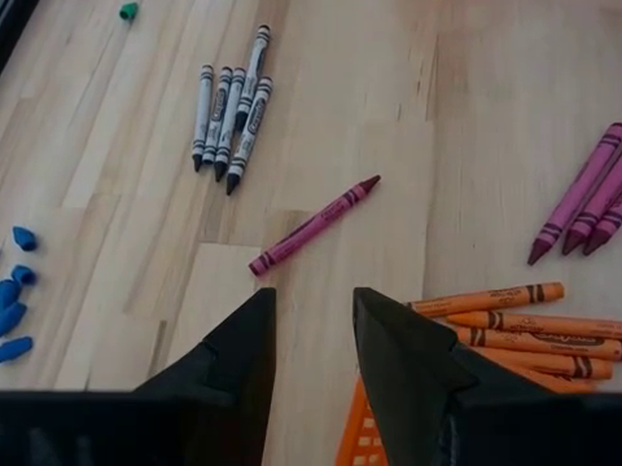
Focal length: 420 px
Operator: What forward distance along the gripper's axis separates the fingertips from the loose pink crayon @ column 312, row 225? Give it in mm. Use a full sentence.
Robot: The loose pink crayon @ column 312, row 225 lies ahead of the gripper tips, along the gripper axis, by 132 millimeters.
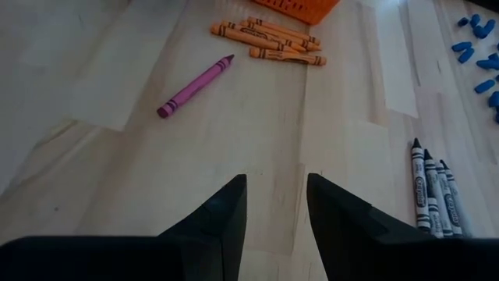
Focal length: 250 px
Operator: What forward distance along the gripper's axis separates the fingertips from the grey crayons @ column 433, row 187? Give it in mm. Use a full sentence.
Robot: The grey crayons @ column 433, row 187 lies ahead of the gripper tips, along the gripper axis, by 104 millimeters.
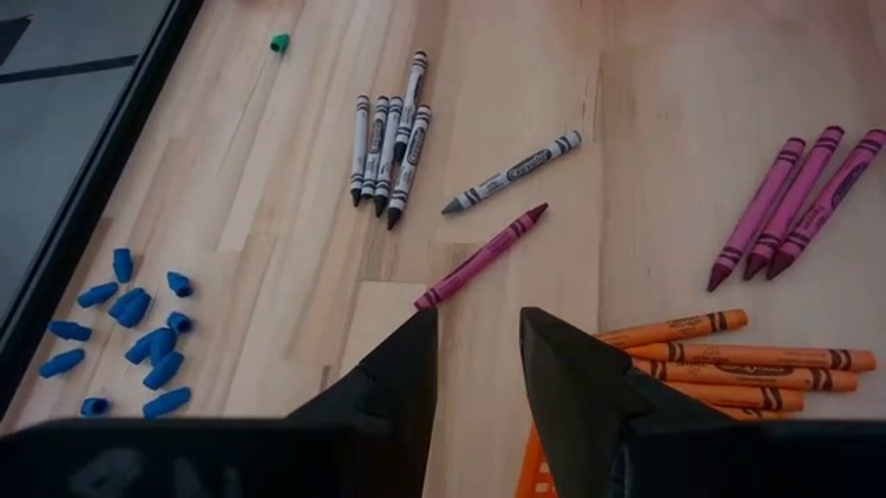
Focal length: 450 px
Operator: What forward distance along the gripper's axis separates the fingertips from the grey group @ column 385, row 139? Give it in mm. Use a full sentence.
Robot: The grey group @ column 385, row 139 lies ahead of the gripper tips, along the gripper axis, by 208 millimeters.
